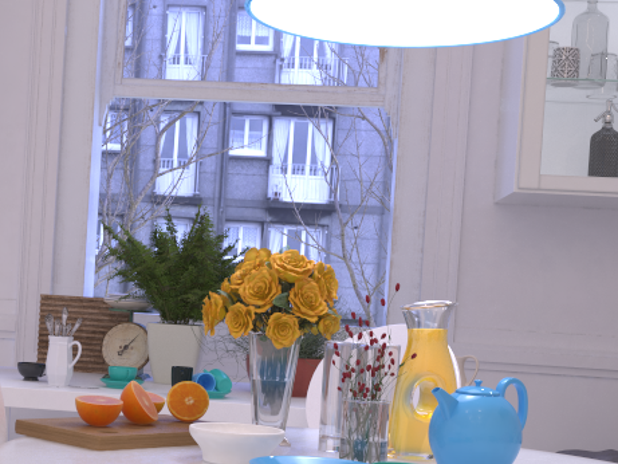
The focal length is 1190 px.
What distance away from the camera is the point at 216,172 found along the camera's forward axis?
733cm

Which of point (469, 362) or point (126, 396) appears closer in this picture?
point (126, 396)

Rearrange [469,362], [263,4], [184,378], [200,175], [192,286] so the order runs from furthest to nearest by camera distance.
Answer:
[200,175]
[469,362]
[192,286]
[184,378]
[263,4]

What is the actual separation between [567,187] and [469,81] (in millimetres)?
582

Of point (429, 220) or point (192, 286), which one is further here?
point (429, 220)

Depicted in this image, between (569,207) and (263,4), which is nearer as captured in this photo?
(263,4)

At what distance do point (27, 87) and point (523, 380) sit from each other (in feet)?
6.26

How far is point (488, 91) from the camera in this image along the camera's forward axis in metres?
3.99

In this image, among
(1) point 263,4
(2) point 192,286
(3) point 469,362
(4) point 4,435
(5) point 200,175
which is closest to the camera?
(4) point 4,435

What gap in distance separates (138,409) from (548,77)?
2034mm

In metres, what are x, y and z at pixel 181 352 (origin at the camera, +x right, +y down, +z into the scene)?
(-0.36, 0.34, 3.36)

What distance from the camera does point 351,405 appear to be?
71.2 inches

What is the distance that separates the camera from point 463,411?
180cm

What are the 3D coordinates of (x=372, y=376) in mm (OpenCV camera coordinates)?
(96, 222, 1841)

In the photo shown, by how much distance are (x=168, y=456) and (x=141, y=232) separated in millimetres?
5588

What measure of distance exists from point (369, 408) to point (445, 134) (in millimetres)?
2278

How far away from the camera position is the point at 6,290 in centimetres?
395

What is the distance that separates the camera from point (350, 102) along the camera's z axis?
4.12 m

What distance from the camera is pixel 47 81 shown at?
13.1 ft

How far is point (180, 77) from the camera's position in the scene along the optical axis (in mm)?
4141

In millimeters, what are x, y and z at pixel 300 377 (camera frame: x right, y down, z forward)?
(-21, 392, 3203)

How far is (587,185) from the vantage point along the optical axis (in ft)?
11.7

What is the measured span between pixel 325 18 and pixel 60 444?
1072 millimetres
